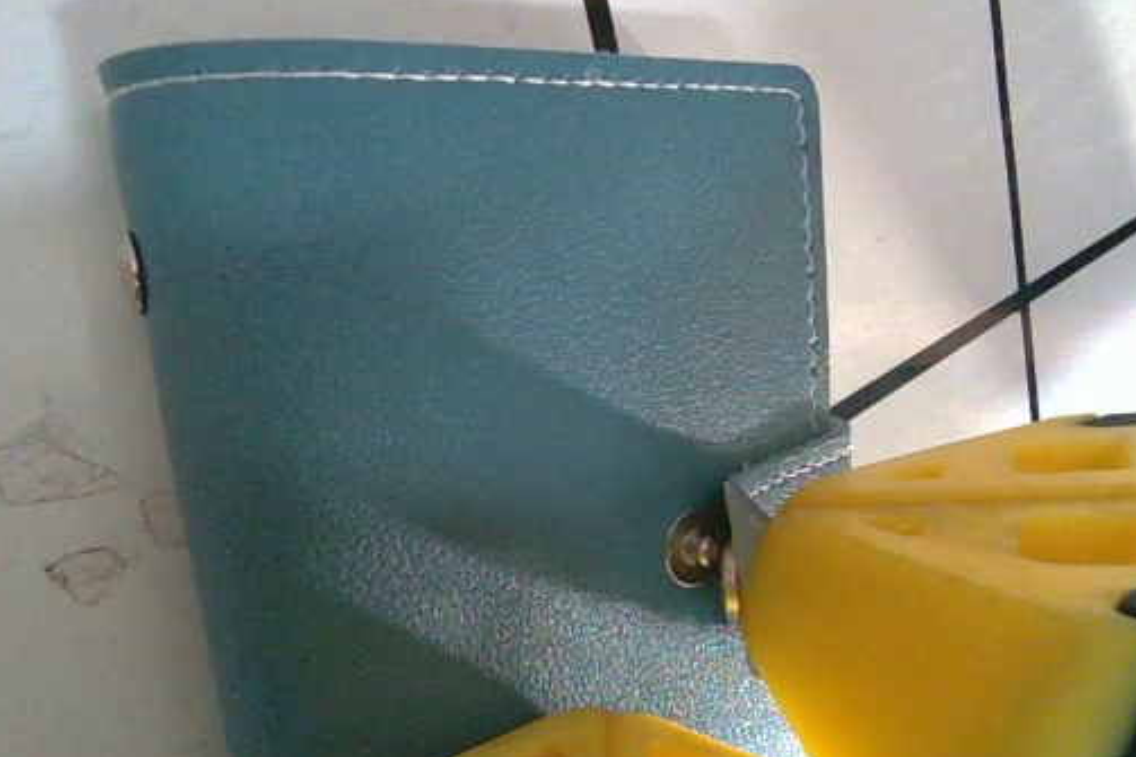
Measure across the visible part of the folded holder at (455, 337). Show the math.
Real size ~ 6.3 cm
Edges: (452, 48), (553, 707)
Size in pixels = sqrt((553 - 452)**2 + (707 - 48)**2) = 667 px
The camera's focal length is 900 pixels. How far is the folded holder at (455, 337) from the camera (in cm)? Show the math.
Distance from the camera = focal length * real size / size in pixels = 900 * 6.3 / 667 = 8.5 cm
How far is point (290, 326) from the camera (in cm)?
7.1
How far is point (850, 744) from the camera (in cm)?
7.9
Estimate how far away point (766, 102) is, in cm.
9.9
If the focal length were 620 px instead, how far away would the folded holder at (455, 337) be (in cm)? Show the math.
Distance from the camera = focal length * real size / size in pixels = 620 * 6.3 / 667 = 5.9 cm
